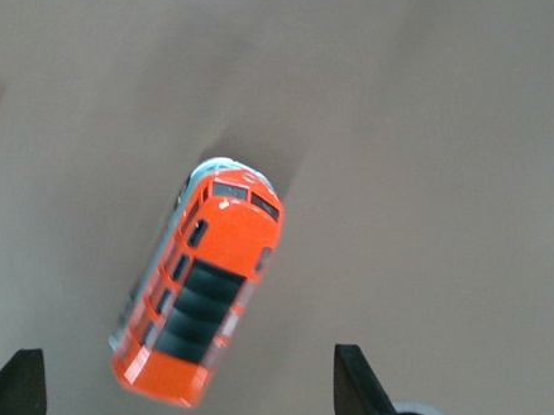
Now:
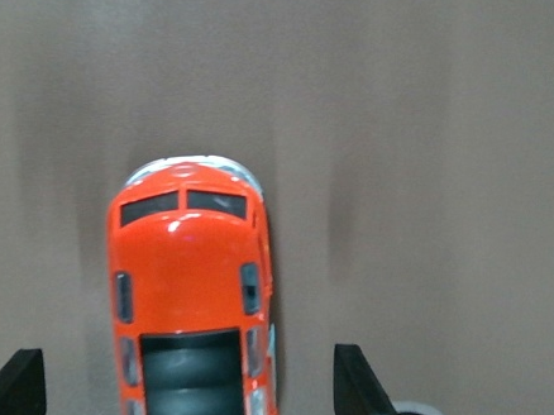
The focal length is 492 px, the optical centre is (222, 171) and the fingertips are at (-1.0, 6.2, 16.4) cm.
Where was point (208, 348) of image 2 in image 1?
[225, 279]
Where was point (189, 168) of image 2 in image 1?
[251, 178]
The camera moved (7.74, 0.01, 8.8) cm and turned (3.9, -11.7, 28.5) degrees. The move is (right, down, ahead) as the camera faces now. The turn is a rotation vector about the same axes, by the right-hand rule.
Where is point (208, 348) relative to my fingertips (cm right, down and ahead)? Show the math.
Match in image 1: (225, 279)
Lens distortion: small
With the camera's turn undone = (225, 279) rotated by (-3.9, 11.7, -28.5) degrees = (387, 277)
Shift in x = 387 − 208 = 179 px
Pixels from centre = 387 − 222 = 165 px
Depth = (focal length × move right − pixels from centre × move ahead) ÷ shift = (492 × 7.74 − 165 × 8.8) ÷ 179 = (3808.08 − 1452) ÷ 179 = 2356.08 ÷ 179 = 13.2 cm
Right of the camera = (x − centre x) × depth ÷ focal length = (208 − 222) × 13.2 ÷ 492 = -0.4 cm
Down from the camera = (y − centre y) × depth ÷ focal length = (348 − 171) × 13.2 ÷ 492 = 4.7 cm
Offset = (right, down, depth) − fingertips = (-0.4, 4.7, 13.2) − (-1.0, 6.2, 16.4) = (0.6, -1.5, -3.2) cm
If I closed now, would that point be between the fingertips? maybe
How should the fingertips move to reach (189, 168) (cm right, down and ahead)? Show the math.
Match in image 1: (251, 178)
Lens distortion: small
With the camera's turn undone = (251, 178) rotated by (-3.9, 11.7, -28.5) degrees = (359, 171)
Shift in x = 359 − 189 = 170 px
Pixels from centre = 359 − 222 = 137 px
Depth = (focal length × move right − pixels from centre × move ahead) ÷ shift = (492 × 7.74 − 137 × 8.8) ÷ 170 = (3808.08 − 1205.6) ÷ 170 = 2602.48 ÷ 170 = 15.3 cm
Right of the camera = (x − centre x) × depth ÷ focal length = (189 − 222) × 15.3 ÷ 492 = -1.0 cm
Down from the camera = (y − centre y) × depth ÷ focal length = (168 − 171) × 15.3 ÷ 492 = -0.1 cm
Offset = (right, down, depth) − fingertips = (-1.0, -0.1, 15.3) − (-1.0, 6.2, 16.4) = (0.0, -6.3, -1.1) cm
If I closed now, would that point be between the fingertips? no
